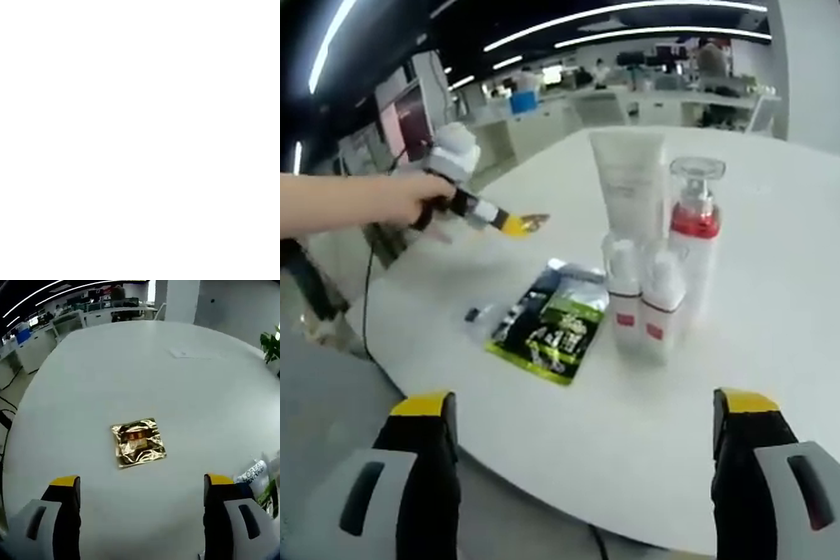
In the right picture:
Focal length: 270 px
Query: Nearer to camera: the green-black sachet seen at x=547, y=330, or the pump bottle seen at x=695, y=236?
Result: the pump bottle
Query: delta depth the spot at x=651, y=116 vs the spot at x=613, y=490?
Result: 176.5 cm
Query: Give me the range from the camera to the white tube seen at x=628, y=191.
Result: 19.1 cm
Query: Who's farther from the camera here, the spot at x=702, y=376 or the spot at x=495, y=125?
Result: the spot at x=495, y=125
